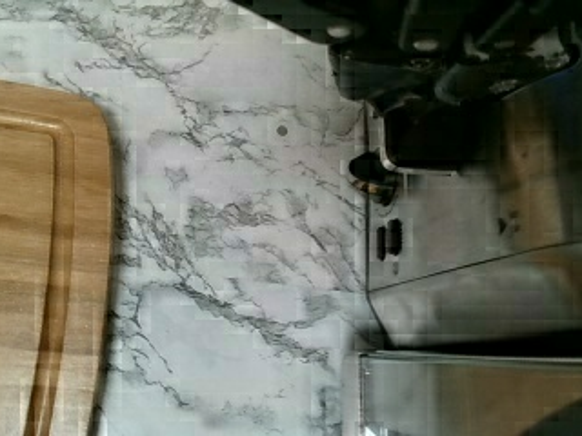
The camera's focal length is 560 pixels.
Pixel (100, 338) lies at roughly 0.256 m from the camera.
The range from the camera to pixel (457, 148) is 0.193 m.
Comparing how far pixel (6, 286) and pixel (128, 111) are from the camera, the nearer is pixel (6, 286).
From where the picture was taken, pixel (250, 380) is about 0.281 m away.
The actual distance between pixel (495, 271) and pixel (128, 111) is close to 0.210 m.
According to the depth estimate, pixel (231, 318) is 0.286 m from the camera.
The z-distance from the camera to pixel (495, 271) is 0.174 m.
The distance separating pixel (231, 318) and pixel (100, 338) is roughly 0.064 m.
